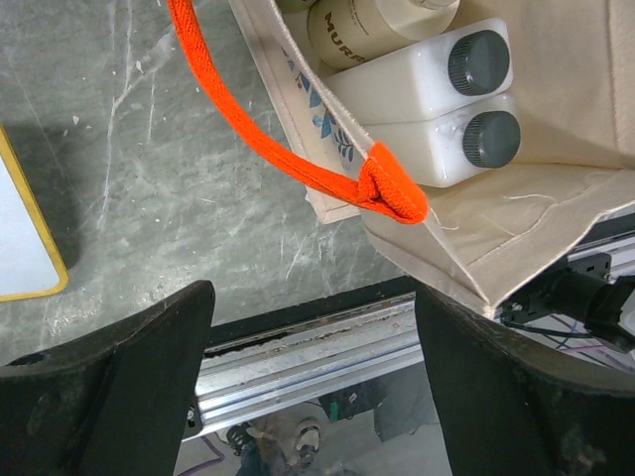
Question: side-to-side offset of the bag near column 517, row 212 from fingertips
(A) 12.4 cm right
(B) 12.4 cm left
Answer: A

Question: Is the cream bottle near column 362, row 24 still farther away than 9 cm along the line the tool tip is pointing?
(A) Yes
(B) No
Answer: A

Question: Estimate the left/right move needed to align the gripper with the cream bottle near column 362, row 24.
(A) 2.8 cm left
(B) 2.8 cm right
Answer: B

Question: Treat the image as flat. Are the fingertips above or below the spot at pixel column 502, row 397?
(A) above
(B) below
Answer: A

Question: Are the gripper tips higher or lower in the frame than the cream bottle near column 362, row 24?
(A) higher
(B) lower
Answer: B

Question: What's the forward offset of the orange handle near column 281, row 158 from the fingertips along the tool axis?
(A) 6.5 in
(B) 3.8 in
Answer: B

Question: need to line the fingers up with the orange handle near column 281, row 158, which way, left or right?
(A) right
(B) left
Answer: B

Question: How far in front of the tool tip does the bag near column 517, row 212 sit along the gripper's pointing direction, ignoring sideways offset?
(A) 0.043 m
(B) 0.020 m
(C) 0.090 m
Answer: C

